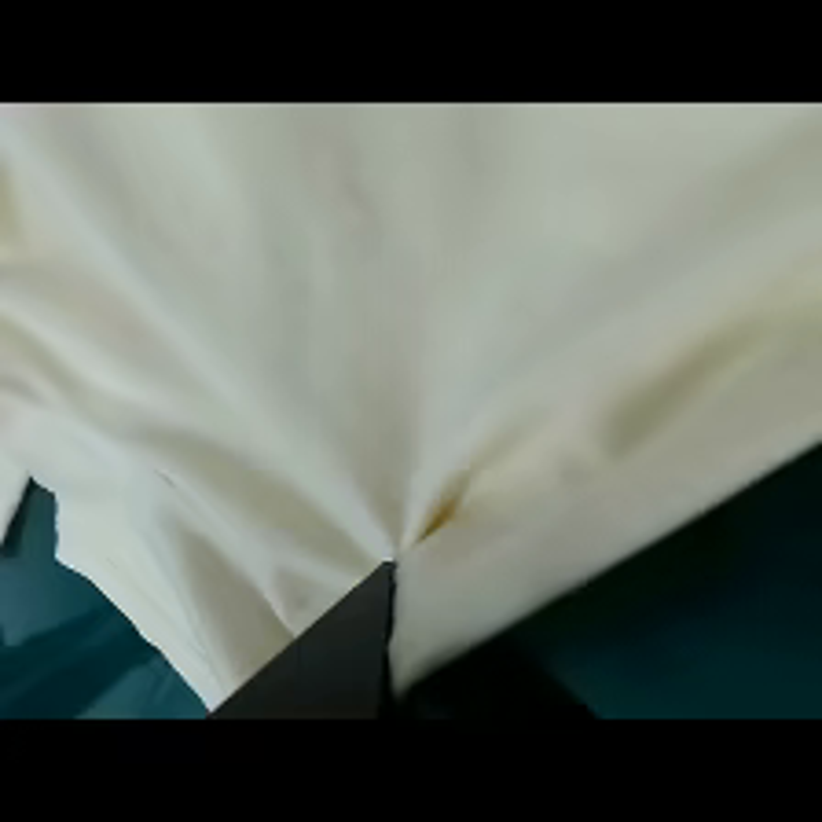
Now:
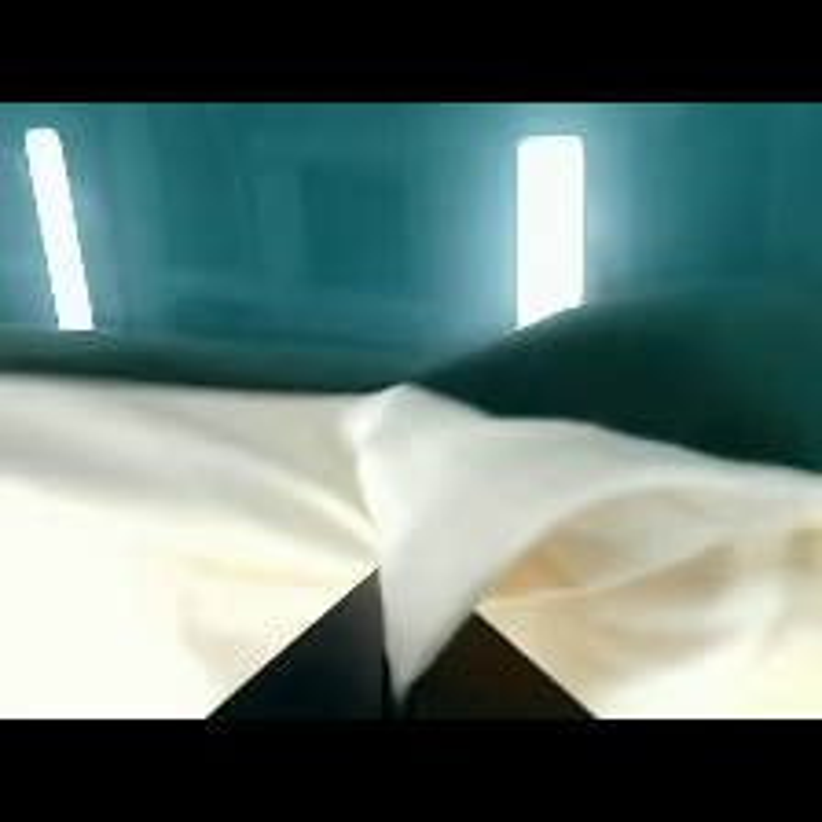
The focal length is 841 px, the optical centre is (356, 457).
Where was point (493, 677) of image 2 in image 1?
on the gripper
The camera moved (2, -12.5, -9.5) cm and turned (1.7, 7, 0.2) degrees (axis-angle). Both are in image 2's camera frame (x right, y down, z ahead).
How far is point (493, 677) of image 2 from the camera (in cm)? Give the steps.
In image 1: it moves with the camera, so can't triangulate
Estimated depth ≈ 11.4 cm
